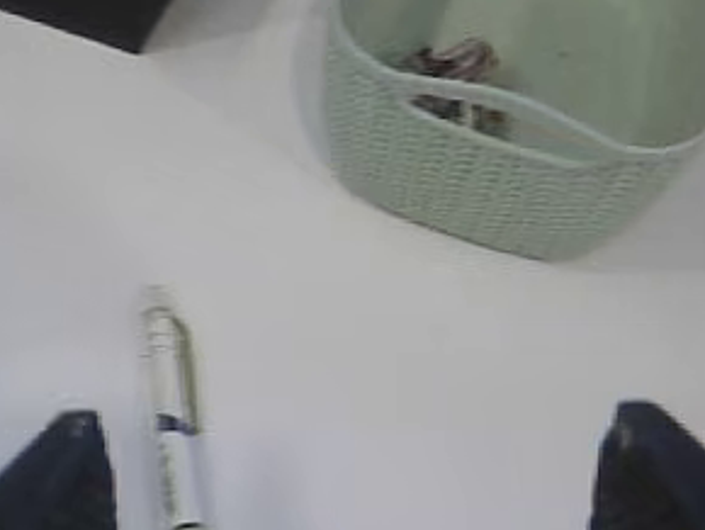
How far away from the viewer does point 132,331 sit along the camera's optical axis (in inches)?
17.34

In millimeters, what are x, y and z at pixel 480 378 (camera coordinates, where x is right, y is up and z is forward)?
(48, -42, 451)

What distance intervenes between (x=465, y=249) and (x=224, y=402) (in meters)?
0.119

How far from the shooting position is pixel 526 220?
452mm

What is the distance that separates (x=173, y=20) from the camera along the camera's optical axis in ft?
1.750

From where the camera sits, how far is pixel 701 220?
50.9 cm

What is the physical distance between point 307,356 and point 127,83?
0.493 feet

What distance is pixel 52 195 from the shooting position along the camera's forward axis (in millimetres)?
470

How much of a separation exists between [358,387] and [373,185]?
0.272 feet

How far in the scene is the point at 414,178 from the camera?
1.483 feet

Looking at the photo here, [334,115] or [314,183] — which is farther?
[314,183]

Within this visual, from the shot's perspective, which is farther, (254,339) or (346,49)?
(254,339)

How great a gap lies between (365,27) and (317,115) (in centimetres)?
4.6

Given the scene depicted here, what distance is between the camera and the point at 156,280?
455 mm

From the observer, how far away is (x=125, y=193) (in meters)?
0.475

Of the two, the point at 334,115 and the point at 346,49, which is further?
the point at 334,115

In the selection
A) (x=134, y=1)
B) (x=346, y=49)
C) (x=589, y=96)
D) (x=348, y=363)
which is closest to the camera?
(x=346, y=49)

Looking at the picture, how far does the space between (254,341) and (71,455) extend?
0.340 meters

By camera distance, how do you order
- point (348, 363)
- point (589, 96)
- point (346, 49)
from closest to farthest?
point (346, 49), point (348, 363), point (589, 96)

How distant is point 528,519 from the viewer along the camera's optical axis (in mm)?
422

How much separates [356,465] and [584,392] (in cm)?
9.4

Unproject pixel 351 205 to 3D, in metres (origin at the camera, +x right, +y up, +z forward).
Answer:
(-0.001, 0.024, 0.488)

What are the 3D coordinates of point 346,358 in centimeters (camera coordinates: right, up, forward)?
(-0.2, -3.5, 44.8)
